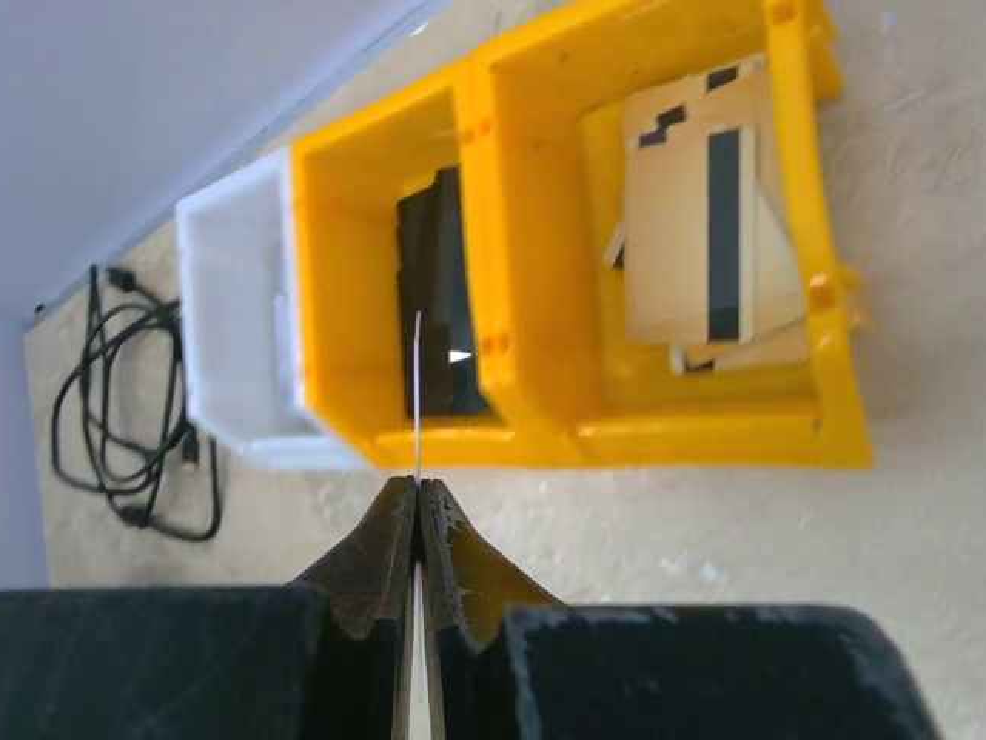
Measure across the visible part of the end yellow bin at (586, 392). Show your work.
True size ≈ 12.9 cm
Opposite edges: (467, 250), (830, 226)
Apparent size = sqrt((830 - 467)^2 + (250 - 226)^2) = 364 px
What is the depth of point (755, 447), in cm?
24.0
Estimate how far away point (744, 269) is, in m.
0.261
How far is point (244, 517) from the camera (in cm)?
52.5
